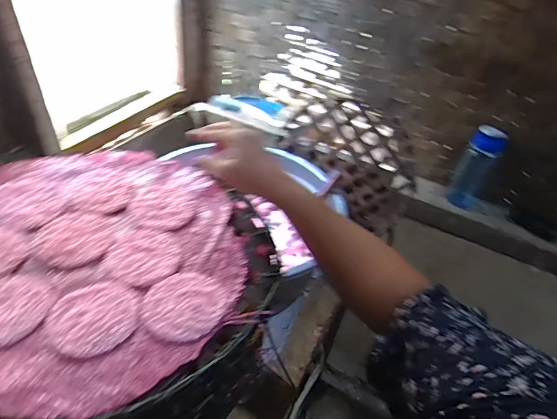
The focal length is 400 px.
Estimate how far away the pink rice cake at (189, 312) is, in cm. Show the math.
Edges: (140, 306), (228, 306)
Actual size ≈ 8.7 cm
Size in the image = 228 - 140 = 88 px
Distance from the camera = focal length · actual size / size in the image = 400 · 8.7 / 88 = 39.5 cm
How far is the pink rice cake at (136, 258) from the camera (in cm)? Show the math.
Edges: (102, 260), (181, 260)
Actual size ≈ 8.8 cm
Size in the image = 181 - 102 = 79 px
Distance from the camera = focal length · actual size / size in the image = 400 · 8.8 / 79 = 44.6 cm
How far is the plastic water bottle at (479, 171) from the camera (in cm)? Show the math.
Edges: (496, 128), (454, 205)
Actual size ≈ 21.0 cm
Size in the image = √((496 - 454)² + (205 - 128)²) = 88 px
Distance from the camera = focal length · actual size / size in the image = 400 · 21.0 / 88 = 95.5 cm
